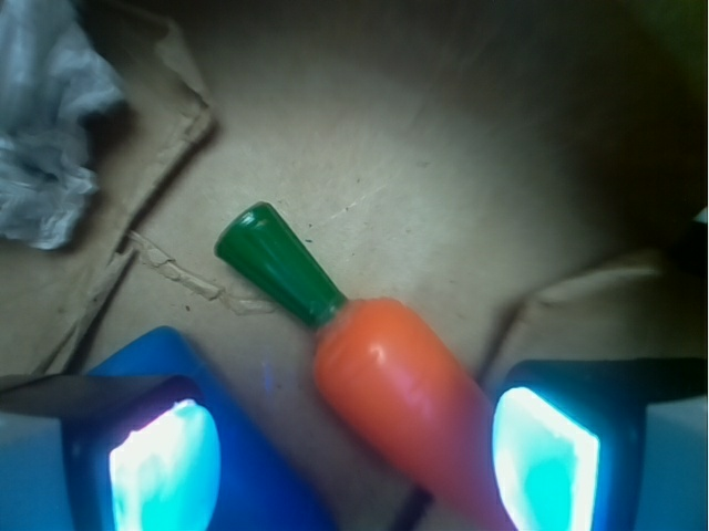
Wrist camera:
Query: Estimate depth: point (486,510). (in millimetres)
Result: 84 mm
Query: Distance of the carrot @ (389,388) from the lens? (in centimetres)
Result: 7.8 cm
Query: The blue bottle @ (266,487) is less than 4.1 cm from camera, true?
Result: No
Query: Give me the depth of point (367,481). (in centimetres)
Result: 10.1 cm
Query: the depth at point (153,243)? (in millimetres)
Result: 94 mm
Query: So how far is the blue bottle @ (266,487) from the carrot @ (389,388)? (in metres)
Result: 0.035 m
